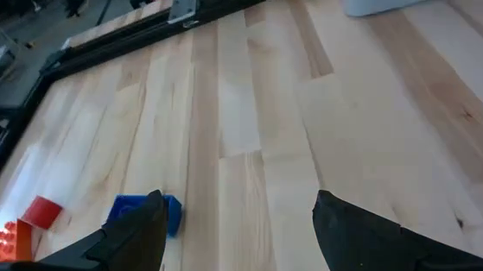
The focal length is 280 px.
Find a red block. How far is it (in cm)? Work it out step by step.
Pixel: (41, 215)
Edges: (29, 206), (54, 219)
Apparent size = sqrt((54 - 29)^2 + (219 - 206)^2) = 28 px
True size ≈ 3.1 cm
Distance = focal length * true size / apparent size = 280 * 3.1 / 28 = 31.0 cm
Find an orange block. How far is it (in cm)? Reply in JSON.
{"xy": [12, 237], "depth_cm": 29.7}
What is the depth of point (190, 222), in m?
0.25
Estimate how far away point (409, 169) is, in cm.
20.9
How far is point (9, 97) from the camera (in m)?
3.17
